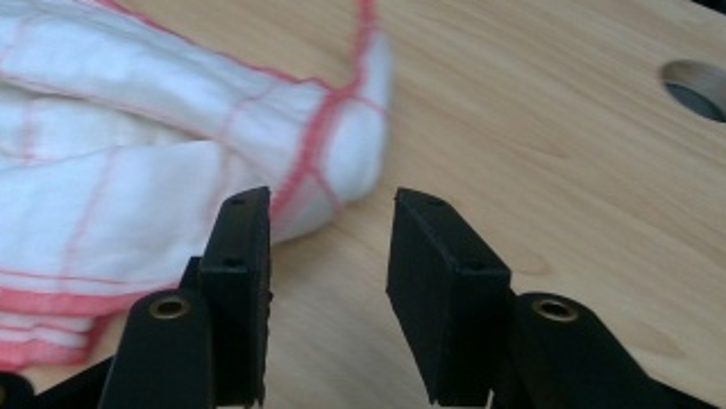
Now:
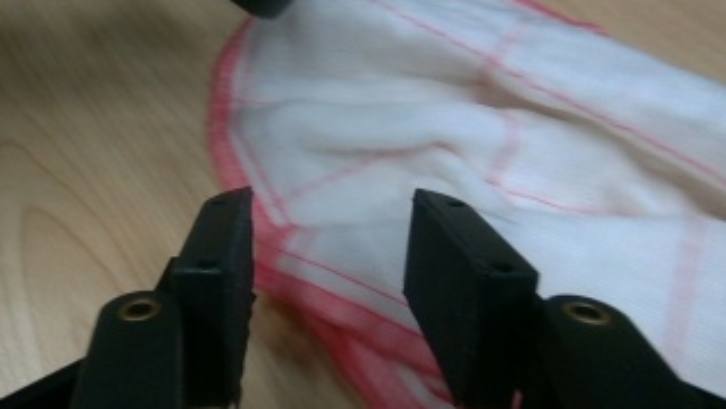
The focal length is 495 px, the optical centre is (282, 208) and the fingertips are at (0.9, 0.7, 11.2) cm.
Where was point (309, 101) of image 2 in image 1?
out of view
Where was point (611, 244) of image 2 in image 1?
[57, 177]
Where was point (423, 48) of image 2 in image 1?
out of view
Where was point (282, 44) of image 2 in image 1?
out of view
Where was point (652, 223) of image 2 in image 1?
[87, 158]
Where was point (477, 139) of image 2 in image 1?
out of view
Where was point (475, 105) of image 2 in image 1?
[7, 102]
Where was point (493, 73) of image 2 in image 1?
[2, 79]
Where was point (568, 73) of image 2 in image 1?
[44, 67]
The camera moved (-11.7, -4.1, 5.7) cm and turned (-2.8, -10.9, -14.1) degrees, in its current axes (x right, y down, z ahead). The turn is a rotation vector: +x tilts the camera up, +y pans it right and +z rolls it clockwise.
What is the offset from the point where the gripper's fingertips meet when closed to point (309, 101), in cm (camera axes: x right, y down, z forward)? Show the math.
Match in image 1: out of view, so can't triangulate
Depth by eye ≈ 16.2 cm
Right of the camera = (x - centre x) · depth / focal length = (309 - 282) · 16.2 / 495 = 0.9 cm
Down from the camera = (y - centre y) · depth / focal length = (101 - 208) · 16.2 / 495 = -3.5 cm
Offset = (right, down, depth) - fingertips = (0.9, -3.5, 16.2) - (0.9, 0.7, 11.2) = (0.0, -4.2, 5.0) cm
Between the fingers? no
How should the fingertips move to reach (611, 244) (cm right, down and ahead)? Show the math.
Match in image 1: (57, 177)
Lens distortion: small
Without the rotation = (57, 177) rotated by (2.8, 10.9, 14.1) degrees = (177, 116)
Shift in x = 177 - 611 = -434 px
Pixels from centre = 177 - 282 = -105 px
Depth = (focal length · move right - pixels from centre · move ahead) / shift = (495 · (-11.7) - (-105) · 5.7) / (-434) = (-5791.5 - (-598.5)) / (-434) = -5193 / (-434) = 12.0 cm
Right of the camera = (x - centre x) · depth / focal length = (611 - 282) · 12.0 / 495 = 8.0 cm
Down from the camera = (y - centre y) · depth / focal length = (244 - 208) · 12.0 / 495 = 0.9 cm
Offset = (right, down, depth) - fingertips = (8.0, 0.9, 12.0) - (0.9, 0.7, 11.2) = (7.1, 0.2, 0.8) cm
Between the fingers? no
